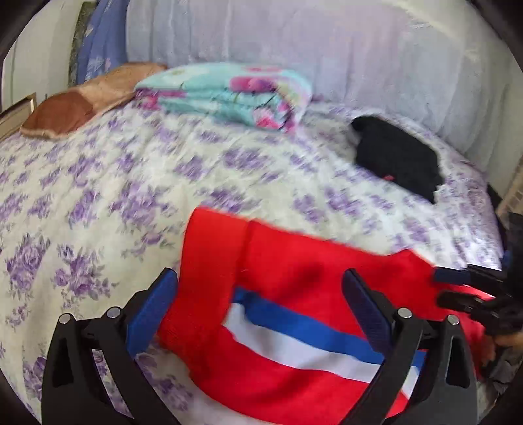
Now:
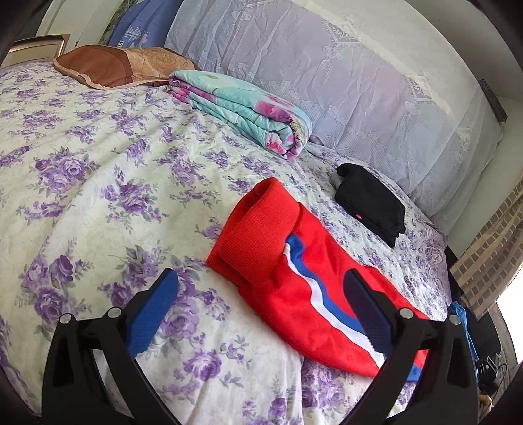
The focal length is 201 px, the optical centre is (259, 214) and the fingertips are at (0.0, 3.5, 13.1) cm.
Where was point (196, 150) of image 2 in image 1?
[161, 169]
